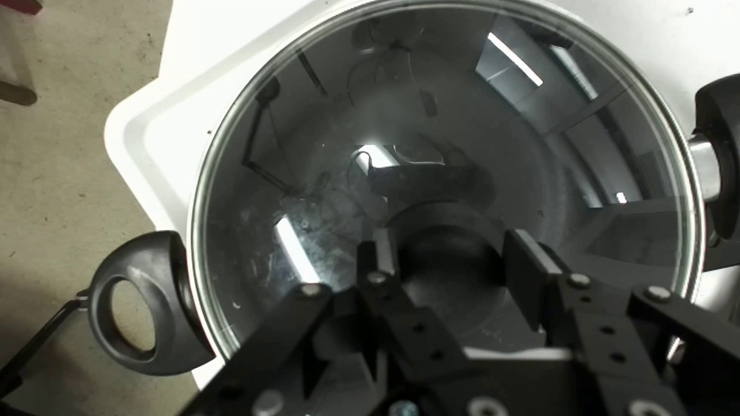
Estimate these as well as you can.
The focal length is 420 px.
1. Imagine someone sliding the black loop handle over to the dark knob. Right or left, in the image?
right
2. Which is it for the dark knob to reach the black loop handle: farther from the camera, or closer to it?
farther
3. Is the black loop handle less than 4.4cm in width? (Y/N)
N
